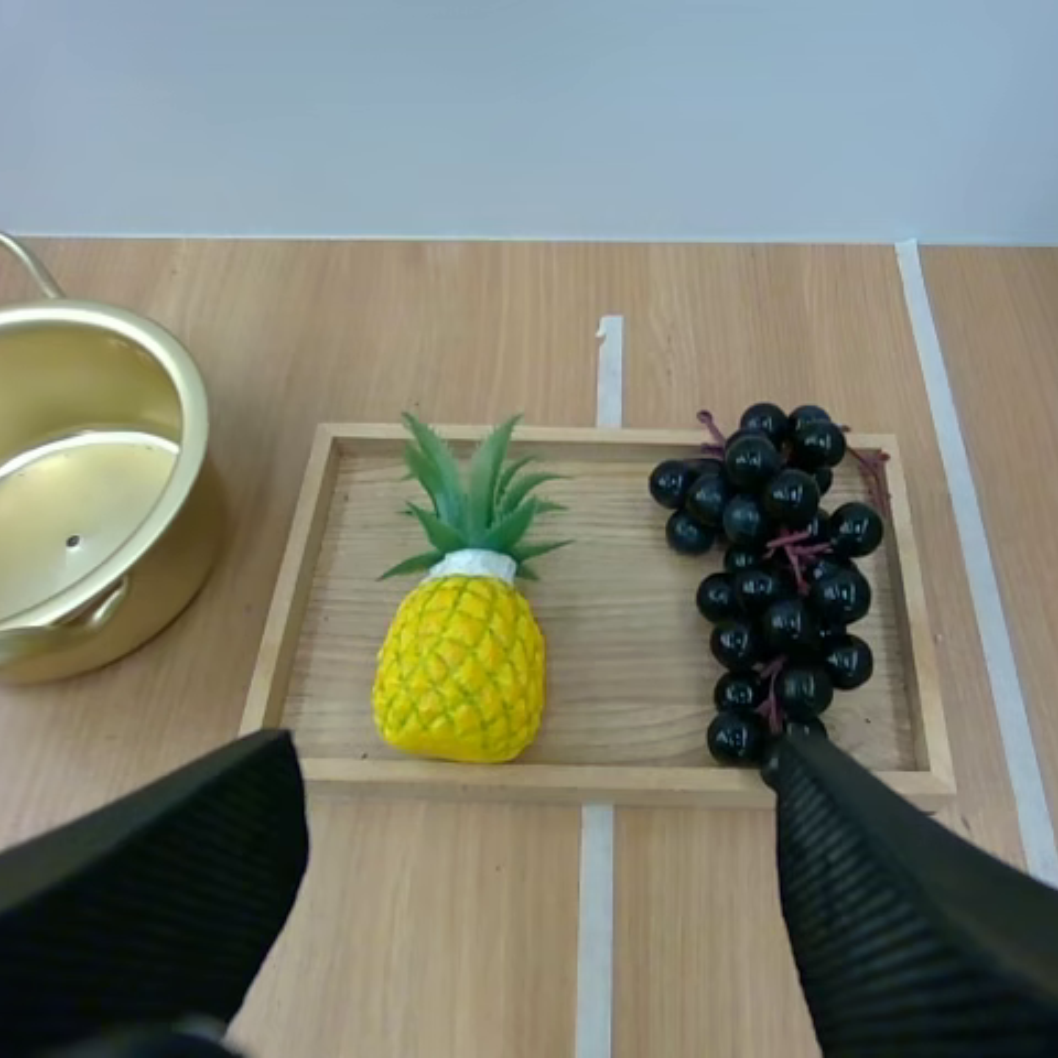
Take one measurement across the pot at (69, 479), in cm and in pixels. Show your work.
True span ≈ 15.3 cm
Opposite edges: (72, 300), (72, 673)
Apparent span = 673 − 300 = 373 px
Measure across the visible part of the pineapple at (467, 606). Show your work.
True span ≈ 12.6 cm
Opposite edges: (447, 759), (492, 432)
Apparent span = √((492 − 447)² + (759 − 432)²) = 330 px
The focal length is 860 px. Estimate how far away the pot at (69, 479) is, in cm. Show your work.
Depth = focal length × true span ÷ apparent span = 860 × 15.3 ÷ 373 = 35.3 cm
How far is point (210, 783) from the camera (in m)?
0.09
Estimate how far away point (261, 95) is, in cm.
40.4
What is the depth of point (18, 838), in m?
0.32
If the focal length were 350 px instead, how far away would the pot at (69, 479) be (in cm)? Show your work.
Depth = focal length × true span ÷ apparent span = 350 × 15.3 ÷ 373 = 14.4 cm
